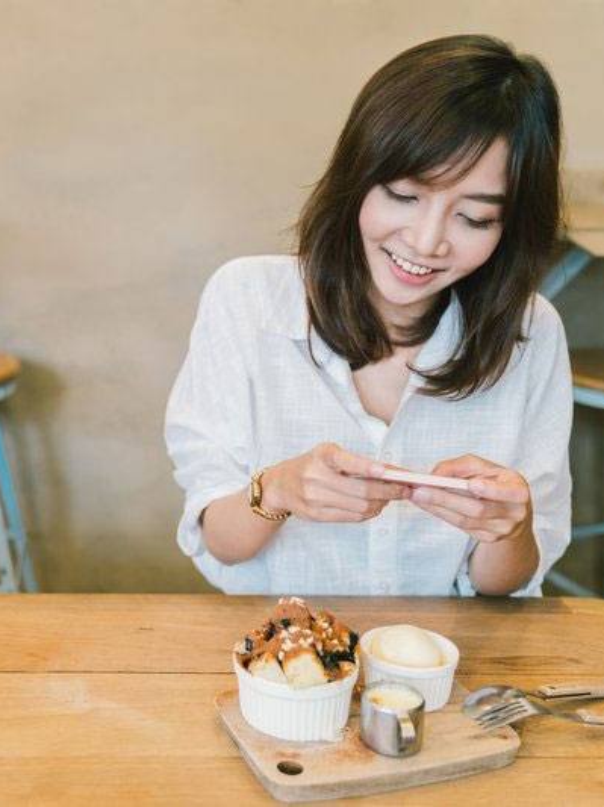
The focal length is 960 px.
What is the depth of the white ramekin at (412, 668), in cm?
95.5
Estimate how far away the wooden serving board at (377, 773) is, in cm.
87.0
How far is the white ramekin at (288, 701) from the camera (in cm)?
89.9
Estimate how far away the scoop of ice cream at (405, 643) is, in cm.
98.8
